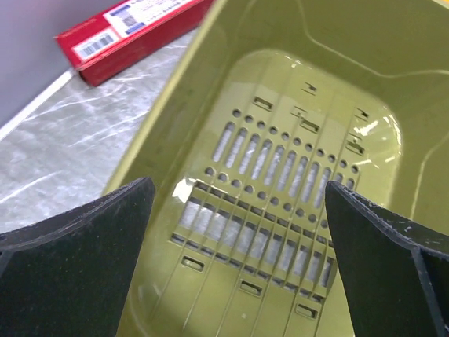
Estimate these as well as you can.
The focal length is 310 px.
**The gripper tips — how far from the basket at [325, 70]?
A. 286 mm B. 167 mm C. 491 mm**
A.

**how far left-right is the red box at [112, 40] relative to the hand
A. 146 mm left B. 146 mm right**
A.

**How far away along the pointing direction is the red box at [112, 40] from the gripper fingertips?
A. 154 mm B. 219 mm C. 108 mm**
B.

